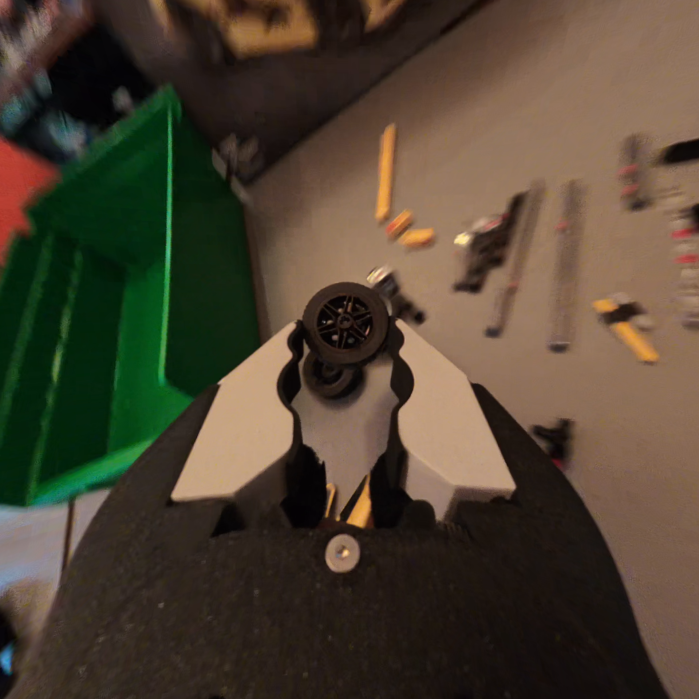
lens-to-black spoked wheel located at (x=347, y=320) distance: 0.143 m
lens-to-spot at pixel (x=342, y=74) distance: 0.297 m
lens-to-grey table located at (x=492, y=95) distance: 0.252 m
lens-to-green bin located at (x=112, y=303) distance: 0.348 m
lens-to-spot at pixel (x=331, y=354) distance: 0.137 m
